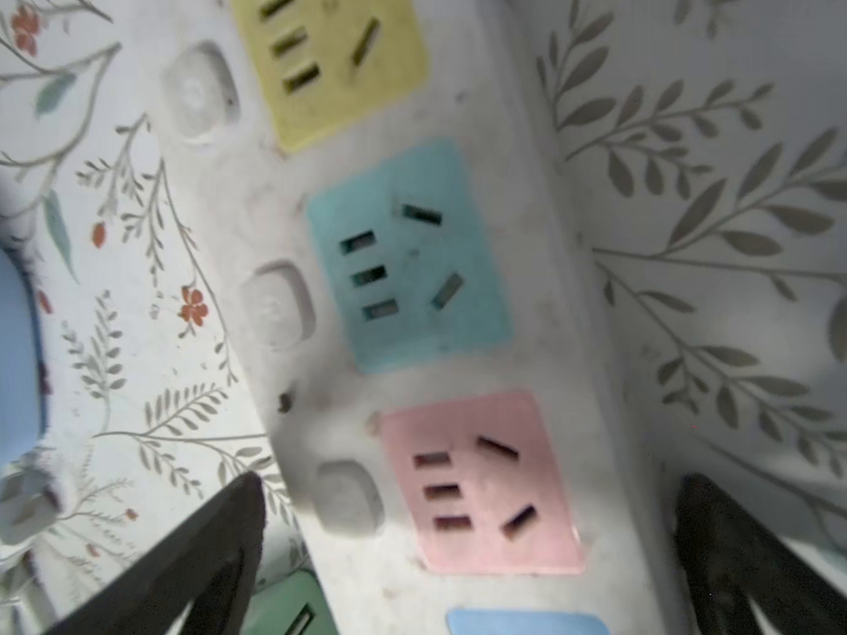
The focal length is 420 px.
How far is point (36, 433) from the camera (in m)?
0.183
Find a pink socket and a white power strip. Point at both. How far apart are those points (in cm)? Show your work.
Pink socket: at (481, 481), depth ≈ 7.6 cm
White power strip: at (530, 348), depth ≈ 7.0 cm
Gap across the image ≈ 2.5 cm
Depth gap = 7.6 − 7.0 = 0.6 cm
Straight-line distance = √(gap across the image² + depth gap²) = √(2.5² + 0.6²) = 2.6 cm
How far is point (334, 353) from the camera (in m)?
0.083
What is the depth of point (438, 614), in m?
0.087
